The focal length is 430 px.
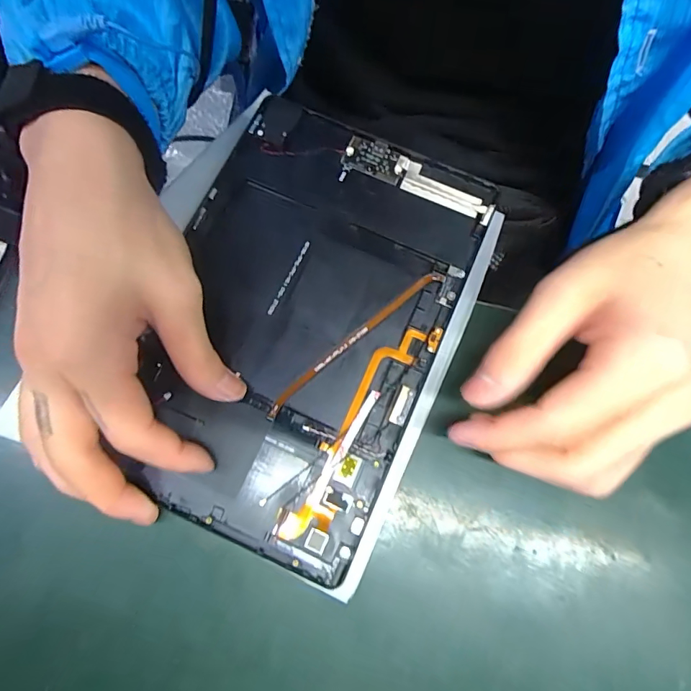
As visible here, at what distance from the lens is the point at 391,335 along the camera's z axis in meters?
0.237

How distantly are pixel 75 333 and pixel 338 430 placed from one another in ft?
0.410

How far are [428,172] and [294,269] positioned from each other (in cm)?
10.2

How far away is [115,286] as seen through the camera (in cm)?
16.8

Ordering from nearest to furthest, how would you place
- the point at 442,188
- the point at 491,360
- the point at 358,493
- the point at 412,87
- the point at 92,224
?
the point at 92,224 < the point at 491,360 < the point at 358,493 < the point at 442,188 < the point at 412,87

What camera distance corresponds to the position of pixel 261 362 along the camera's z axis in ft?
0.755

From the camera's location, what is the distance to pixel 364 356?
233mm

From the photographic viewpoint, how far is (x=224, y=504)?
0.213 metres

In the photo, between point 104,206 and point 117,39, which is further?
point 117,39

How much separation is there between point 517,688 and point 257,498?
151mm

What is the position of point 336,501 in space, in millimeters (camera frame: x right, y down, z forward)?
(-4, 77, 214)

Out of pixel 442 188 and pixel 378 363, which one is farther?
pixel 442 188

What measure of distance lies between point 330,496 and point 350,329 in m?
0.087

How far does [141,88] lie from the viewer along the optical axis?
21.4 cm

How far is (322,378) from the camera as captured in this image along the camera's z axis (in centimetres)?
23.0

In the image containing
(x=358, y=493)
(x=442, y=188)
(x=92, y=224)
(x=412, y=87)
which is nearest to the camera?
(x=92, y=224)

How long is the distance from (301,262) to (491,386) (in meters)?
0.124

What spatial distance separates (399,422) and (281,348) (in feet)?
0.243

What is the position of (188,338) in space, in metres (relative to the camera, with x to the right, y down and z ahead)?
(-0.072, -0.003, 0.198)

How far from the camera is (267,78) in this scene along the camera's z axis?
1.042ft

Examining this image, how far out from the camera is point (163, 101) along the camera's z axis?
225 millimetres

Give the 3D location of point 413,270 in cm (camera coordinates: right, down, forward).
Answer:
(3.9, -4.3, 24.6)

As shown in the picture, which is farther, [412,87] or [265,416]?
[412,87]
